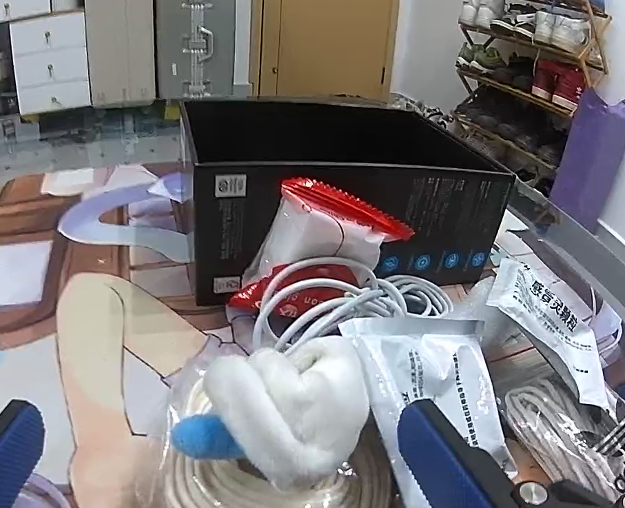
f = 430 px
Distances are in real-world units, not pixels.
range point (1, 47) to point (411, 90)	2.3 meters
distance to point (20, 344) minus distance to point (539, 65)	-1.2 meters
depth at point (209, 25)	1.6 meters
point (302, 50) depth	2.3 meters
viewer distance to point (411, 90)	2.5 meters
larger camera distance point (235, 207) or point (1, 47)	point (1, 47)
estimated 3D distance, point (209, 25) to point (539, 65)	1.4 meters
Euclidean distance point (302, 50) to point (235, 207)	2.4 meters
